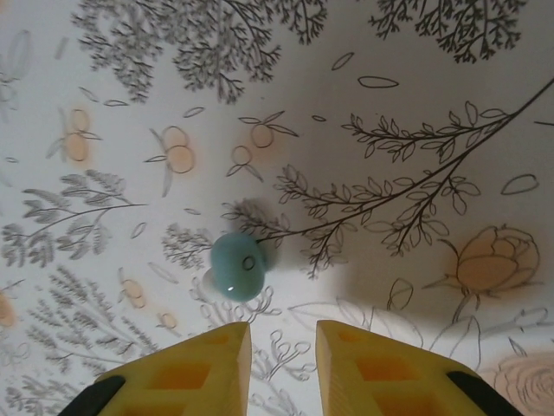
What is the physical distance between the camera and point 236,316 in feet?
0.399

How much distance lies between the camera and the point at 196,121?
3.97 inches

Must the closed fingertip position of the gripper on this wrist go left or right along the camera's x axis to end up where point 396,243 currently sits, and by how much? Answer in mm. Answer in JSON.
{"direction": "right", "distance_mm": 30}

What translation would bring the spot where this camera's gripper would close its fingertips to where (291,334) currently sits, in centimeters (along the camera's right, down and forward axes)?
(0.3, 0.7, 2.1)

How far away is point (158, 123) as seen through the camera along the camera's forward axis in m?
0.106

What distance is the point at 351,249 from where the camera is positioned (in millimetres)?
95

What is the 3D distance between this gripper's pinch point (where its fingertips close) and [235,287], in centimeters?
1.9

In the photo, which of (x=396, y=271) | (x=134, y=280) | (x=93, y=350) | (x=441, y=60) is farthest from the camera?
(x=93, y=350)

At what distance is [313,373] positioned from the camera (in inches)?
4.58

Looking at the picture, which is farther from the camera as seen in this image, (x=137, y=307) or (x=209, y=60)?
(x=137, y=307)

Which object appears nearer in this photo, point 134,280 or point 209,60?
point 209,60

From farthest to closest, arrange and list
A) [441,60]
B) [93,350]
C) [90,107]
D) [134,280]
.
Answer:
[93,350], [134,280], [90,107], [441,60]

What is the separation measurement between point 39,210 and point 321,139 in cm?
13.3

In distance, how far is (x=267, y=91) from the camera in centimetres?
8.9

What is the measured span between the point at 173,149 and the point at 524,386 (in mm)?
120

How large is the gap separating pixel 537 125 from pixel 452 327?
0.054 m

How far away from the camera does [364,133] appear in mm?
83

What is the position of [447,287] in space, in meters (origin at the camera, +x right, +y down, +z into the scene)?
(0.044, 0.021, 0.088)

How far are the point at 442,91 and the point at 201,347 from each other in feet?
0.255

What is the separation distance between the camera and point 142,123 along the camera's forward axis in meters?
0.109

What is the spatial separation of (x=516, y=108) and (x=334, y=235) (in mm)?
51

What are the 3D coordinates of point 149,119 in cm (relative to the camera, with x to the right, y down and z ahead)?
(-4.1, -2.8, 10.7)

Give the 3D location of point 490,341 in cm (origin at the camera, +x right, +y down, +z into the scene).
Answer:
(5.6, 3.5, 8.8)

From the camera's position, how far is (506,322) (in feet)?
0.279

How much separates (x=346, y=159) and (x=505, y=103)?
0.117ft

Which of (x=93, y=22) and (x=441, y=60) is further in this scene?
(x=93, y=22)

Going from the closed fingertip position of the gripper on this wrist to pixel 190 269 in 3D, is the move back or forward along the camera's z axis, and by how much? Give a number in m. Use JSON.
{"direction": "forward", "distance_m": 0.029}
